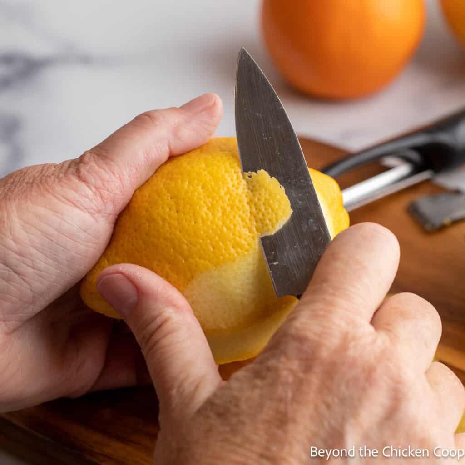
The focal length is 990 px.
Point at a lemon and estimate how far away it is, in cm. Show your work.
Position in the image: (213, 244)
Opposite edges: (135, 193), (294, 297)
Span in the image = sqrt((294 - 135)**2 + (297 - 193)**2) = 190 px
Actual span ~ 6.2 cm
Depth = focal length * actual span / span in the image = 990 * 6.2 / 190 = 32.3 cm
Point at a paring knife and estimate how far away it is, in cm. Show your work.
Position in the image: (290, 174)
Opposite edges: (244, 49), (304, 291)
Span in the image = sqrt((304 - 244)**2 + (291 - 49)**2) = 249 px
Actual span ~ 8.2 cm
Depth = focal length * actual span / span in the image = 990 * 8.2 / 249 = 32.6 cm
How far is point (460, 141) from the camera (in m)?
0.474
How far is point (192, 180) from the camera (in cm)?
32.0
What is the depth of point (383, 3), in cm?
49.1
